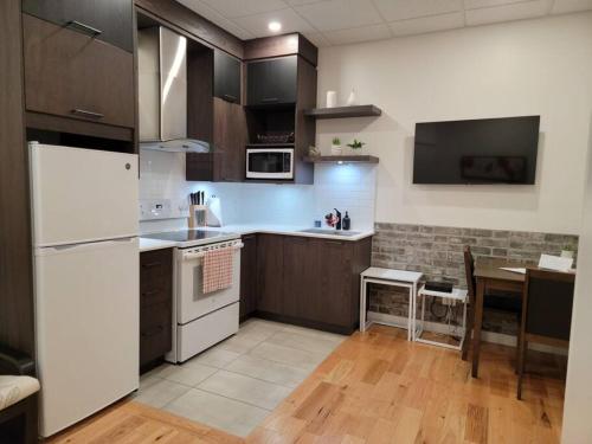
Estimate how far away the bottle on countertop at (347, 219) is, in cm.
406.2
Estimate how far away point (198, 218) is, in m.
3.81
